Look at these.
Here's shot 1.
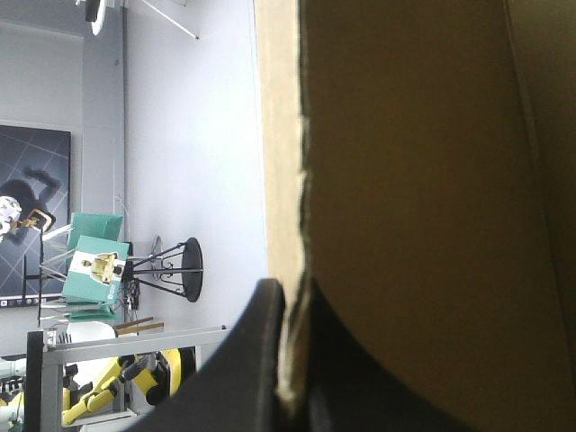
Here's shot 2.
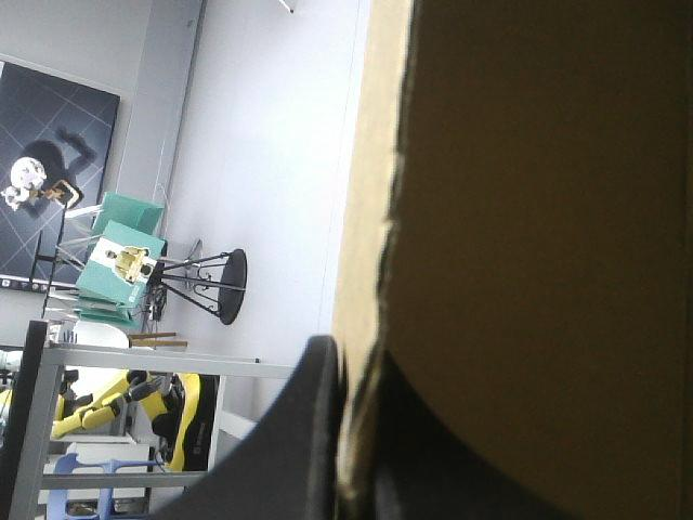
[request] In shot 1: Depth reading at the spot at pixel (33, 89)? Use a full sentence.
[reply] Looking through the camera, the spot at pixel (33, 89) is about 393 centimeters away.
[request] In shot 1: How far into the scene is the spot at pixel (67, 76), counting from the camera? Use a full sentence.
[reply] The distance from the camera to the spot at pixel (67, 76) is 405 centimeters.
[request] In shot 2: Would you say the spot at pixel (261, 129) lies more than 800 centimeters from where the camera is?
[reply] no
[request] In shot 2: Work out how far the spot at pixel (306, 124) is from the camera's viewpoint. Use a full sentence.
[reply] The spot at pixel (306, 124) lies at roughly 269 centimeters from the camera.
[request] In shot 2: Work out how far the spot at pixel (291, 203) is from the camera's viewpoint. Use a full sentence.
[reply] Looking through the camera, the spot at pixel (291, 203) is about 270 centimeters away.
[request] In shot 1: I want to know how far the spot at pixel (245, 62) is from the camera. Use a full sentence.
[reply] The depth of the spot at pixel (245, 62) is 253 centimeters.
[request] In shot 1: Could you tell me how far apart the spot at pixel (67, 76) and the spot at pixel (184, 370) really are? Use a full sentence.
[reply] The segment joining the spot at pixel (67, 76) and the spot at pixel (184, 370) has a length of 277 centimeters.
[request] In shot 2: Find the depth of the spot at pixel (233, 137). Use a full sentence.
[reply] The spot at pixel (233, 137) sits 345 centimeters from the camera.
